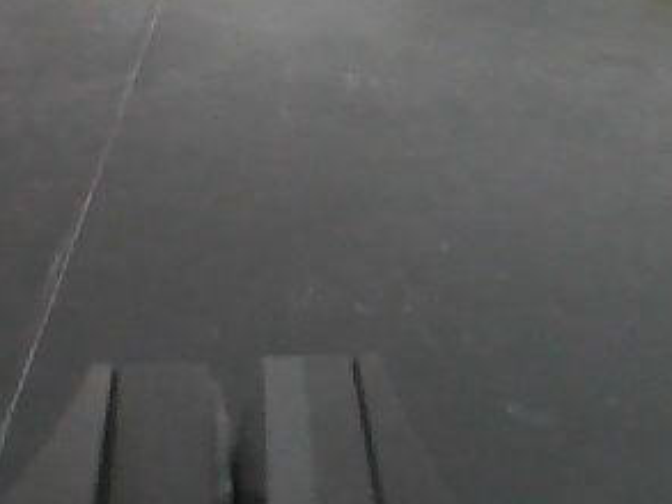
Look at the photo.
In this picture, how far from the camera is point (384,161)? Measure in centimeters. ~45.4cm
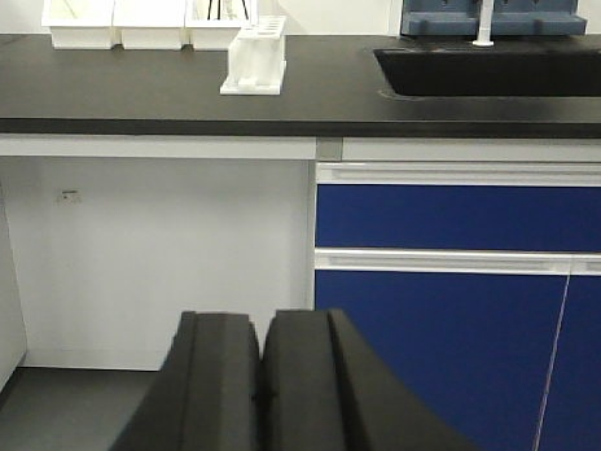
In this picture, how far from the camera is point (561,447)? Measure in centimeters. ~115.9cm
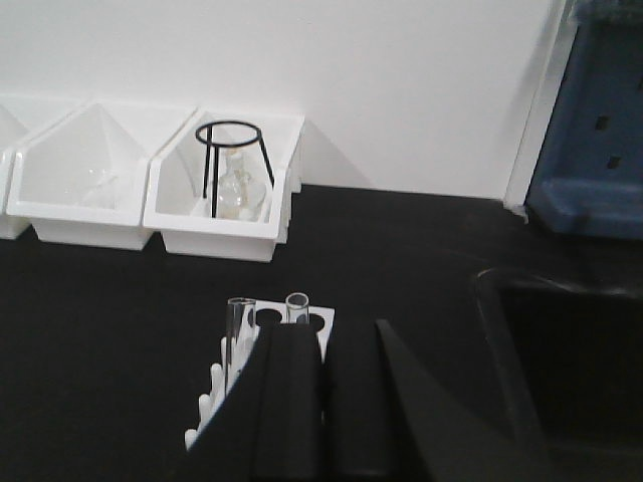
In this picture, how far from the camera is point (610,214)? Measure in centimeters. ~64.7cm
